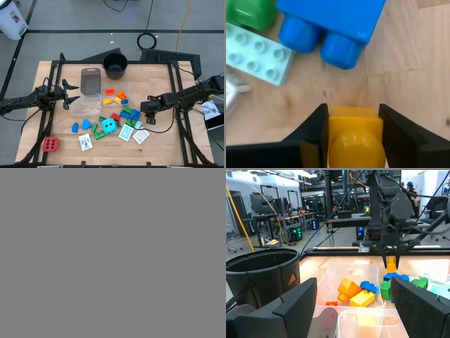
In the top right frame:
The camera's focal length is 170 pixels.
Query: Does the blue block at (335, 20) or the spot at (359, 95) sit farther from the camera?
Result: spot at (359, 95)
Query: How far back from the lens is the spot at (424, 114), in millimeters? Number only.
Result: 130
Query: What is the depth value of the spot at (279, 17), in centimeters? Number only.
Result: 13.5
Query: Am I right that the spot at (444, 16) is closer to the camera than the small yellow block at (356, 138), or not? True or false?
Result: false
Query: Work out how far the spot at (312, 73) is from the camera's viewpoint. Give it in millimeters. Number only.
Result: 136
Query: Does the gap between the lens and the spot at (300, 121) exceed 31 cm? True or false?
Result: false
